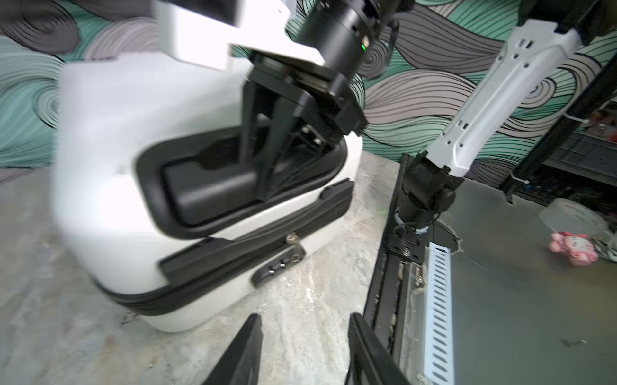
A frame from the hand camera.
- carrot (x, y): no carrot in view
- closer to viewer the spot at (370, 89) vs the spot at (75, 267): spot at (75, 267)
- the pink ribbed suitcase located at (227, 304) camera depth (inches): not found
